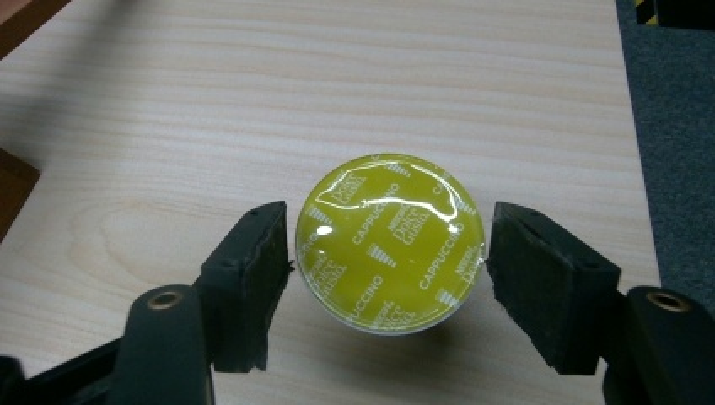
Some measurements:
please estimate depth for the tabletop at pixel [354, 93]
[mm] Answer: 169 mm.
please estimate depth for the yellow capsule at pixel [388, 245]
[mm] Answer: 84 mm.
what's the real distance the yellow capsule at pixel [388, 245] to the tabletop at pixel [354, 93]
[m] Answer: 0.104 m.
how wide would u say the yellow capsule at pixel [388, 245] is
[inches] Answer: 1.7 in.
